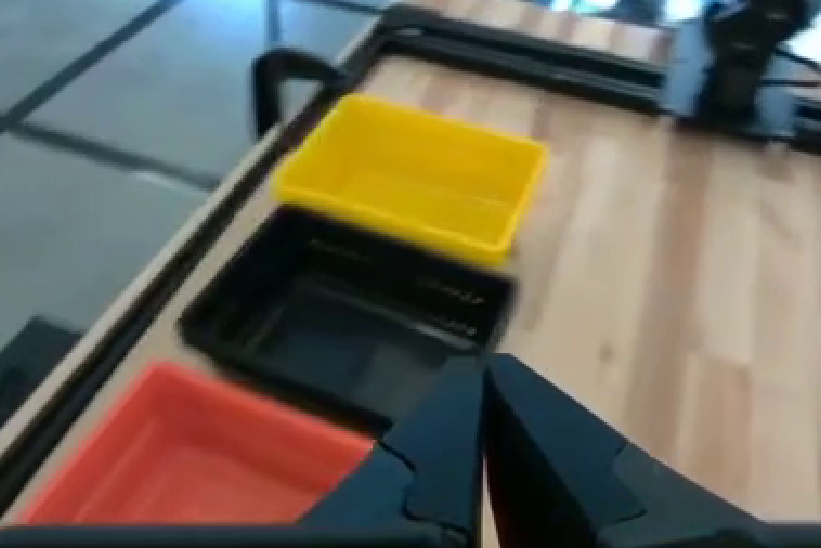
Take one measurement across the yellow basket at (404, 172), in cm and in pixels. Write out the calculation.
Physical size ≈ 16.2 cm
Edges: (308, 138), (524, 209)
Size in the image = √((524 - 308)² + (209 - 138)²) = 227 px
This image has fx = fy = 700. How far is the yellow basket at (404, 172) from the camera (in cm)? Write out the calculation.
Distance from the camera = focal length × physical size / size in the image = 700 × 16.2 / 227 = 50.0 cm
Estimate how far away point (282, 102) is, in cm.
71.7
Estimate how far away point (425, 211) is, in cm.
51.9
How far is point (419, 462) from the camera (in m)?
0.07
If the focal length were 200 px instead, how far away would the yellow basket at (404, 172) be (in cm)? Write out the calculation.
Distance from the camera = focal length × physical size / size in the image = 200 × 16.2 / 227 = 14.3 cm
